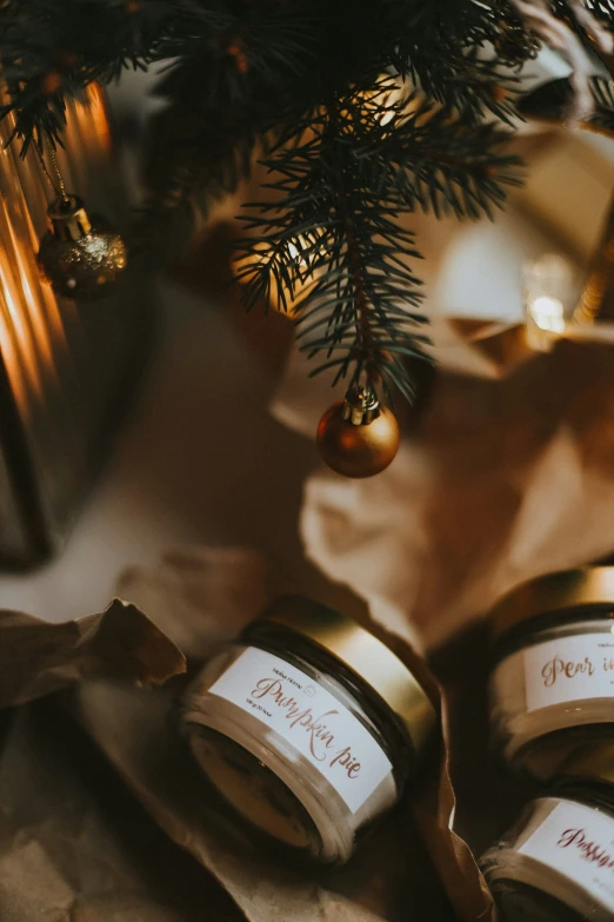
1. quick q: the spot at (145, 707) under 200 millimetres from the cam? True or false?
false
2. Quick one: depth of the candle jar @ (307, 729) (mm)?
379 millimetres
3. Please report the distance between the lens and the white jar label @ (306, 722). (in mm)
380 millimetres
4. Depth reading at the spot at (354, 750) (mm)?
382 millimetres
